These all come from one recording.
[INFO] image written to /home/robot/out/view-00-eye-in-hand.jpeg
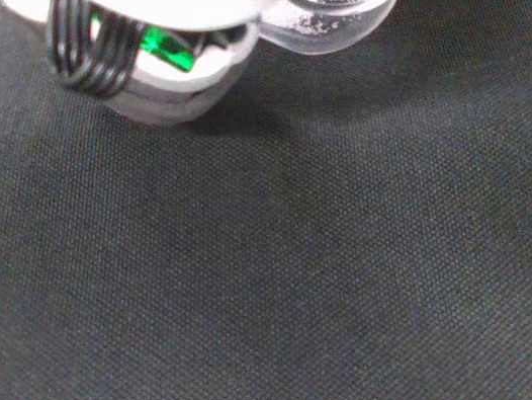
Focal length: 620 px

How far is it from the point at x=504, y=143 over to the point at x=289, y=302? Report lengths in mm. 52
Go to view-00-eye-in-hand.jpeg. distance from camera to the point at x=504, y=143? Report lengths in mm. 118
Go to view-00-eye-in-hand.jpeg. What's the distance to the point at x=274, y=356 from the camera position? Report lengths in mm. 99
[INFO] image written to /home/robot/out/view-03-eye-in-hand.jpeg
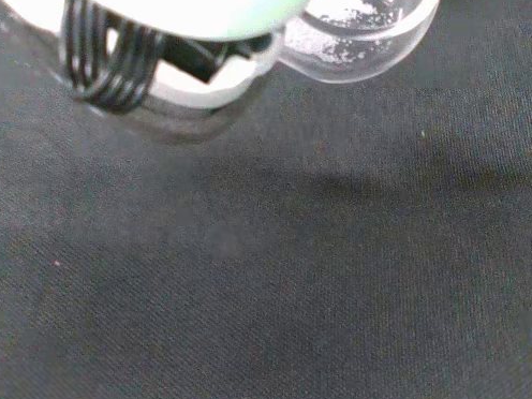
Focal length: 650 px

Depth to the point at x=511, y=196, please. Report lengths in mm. 150
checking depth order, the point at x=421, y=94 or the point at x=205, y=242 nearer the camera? point at x=205, y=242
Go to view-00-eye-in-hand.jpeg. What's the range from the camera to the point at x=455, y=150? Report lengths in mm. 117
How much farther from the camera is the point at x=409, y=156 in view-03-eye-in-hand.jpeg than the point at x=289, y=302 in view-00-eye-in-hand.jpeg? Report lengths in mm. 56
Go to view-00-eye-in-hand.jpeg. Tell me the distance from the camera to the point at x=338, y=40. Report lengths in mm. 129
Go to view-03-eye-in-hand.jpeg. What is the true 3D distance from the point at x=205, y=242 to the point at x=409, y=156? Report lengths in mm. 54
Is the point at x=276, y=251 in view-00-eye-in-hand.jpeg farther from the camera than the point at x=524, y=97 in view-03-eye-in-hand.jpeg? no
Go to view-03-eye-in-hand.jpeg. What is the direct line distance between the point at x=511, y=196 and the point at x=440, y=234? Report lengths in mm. 20
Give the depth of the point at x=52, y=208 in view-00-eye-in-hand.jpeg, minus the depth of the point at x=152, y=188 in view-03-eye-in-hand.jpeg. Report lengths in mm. -46
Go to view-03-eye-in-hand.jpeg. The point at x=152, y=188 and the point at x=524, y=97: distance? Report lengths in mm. 97
